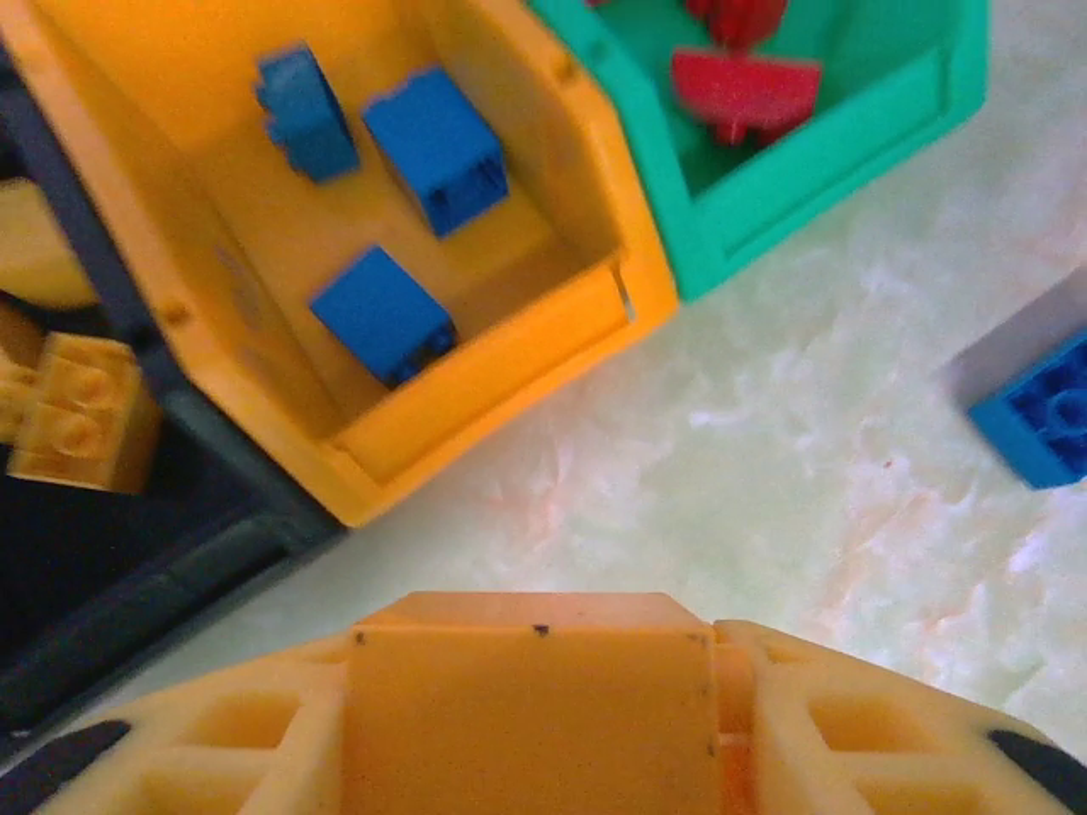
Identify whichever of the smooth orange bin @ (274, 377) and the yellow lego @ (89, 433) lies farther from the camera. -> The yellow lego is deeper.
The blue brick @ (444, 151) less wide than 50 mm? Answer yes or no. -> Yes.
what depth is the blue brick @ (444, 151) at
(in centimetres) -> Somewhere near 21.4 cm.
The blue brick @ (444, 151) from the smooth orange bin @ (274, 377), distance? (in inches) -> Roughly 3.6 in in a straight line.
